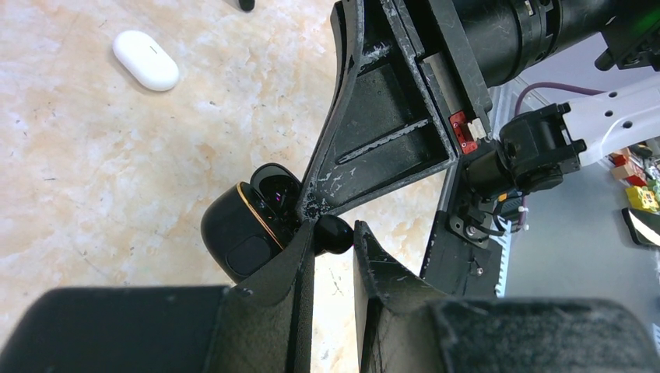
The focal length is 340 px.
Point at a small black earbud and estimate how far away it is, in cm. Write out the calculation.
Position in the image: (333, 231)
Opposite edges: (332, 215), (334, 253)
Size in the image = √((334 − 332)² + (253 − 215)²) = 38 px
True size ≈ 1.6 cm
Distance = focal length × true size / size in the image = 340 × 1.6 / 38 = 14.3 cm
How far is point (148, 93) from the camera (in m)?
0.33
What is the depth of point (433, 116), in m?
0.15
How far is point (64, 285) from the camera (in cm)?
25.2
